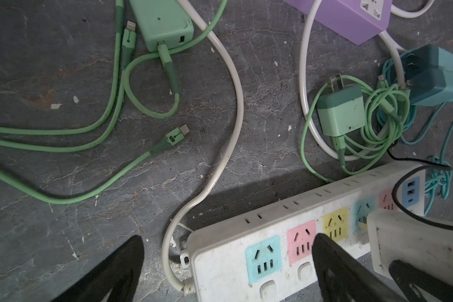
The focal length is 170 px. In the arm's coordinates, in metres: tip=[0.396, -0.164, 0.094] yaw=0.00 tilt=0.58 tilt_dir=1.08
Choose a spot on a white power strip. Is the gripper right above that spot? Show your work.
White power strip: pixel (247, 257)
Where the gripper would land: (202, 206)
Offset right in the image ≈ 0.033 m
Offset up in the image ≈ -0.035 m
Image right, in the arm's axes = (cos(yaw), sin(yaw)) = (cos(0.00), sin(0.00)) = (1.000, 0.000)
Image up, in the arm's axes = (-sin(yaw), cos(yaw)) = (0.000, 1.000)
Move = offset right × image right + offset up × image up = 0.033 × (1.000, 0.000) + (-0.035) × (0.000, 1.000) = (0.033, -0.035) m
New position = tip + move = (0.396, -0.164) + (0.033, -0.035) = (0.429, -0.199) m
Distance to move = √(0.033² + (-0.035)²) = 0.048 m
Lined up (within 0.02 m)? 0.048 ≥ 0.02, so no
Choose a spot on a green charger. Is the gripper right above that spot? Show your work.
Green charger: pixel (164, 22)
Where the gripper would land: (202, 206)
Offset right in the image ≈ -0.036 m
Offset up in the image ≈ 0.143 m
Image right, in the arm's axes = (cos(yaw), sin(yaw)) = (cos(0.00), sin(0.00)) = (1.000, 0.000)
Image up, in the arm's axes = (-sin(yaw), cos(yaw)) = (0.000, 1.000)
Move = offset right × image right + offset up × image up = -0.036 × (1.000, 0.000) + 0.143 × (0.000, 1.000) = (-0.036, 0.143) m
New position = tip + move = (0.396, -0.164) + (-0.036, 0.143) = (0.360, -0.021) m
Distance to move = √((-0.036)² + 0.143²) = 0.147 m
Lined up (within 0.02 m)? 0.147 ≥ 0.02, so no
